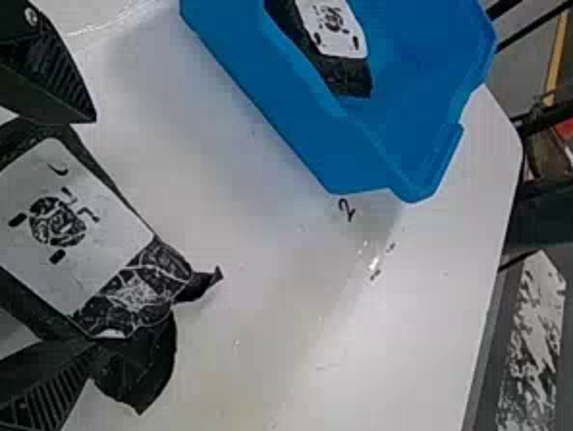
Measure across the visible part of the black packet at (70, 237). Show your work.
True span ≈ 7.3 cm
Opposite edges: (13, 313), (113, 181)
Span in the image = √((113 - 13)² + (313 - 181)²) = 166 px
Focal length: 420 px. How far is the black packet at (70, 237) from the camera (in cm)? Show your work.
Distance = focal length · true span / span in the image = 420 · 7.3 / 166 = 18.5 cm
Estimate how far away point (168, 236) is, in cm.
24.7
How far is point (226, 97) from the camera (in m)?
0.30
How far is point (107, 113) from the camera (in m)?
0.25
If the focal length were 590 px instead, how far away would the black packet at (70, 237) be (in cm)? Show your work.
Distance = focal length · true span / span in the image = 590 · 7.3 / 166 = 25.9 cm
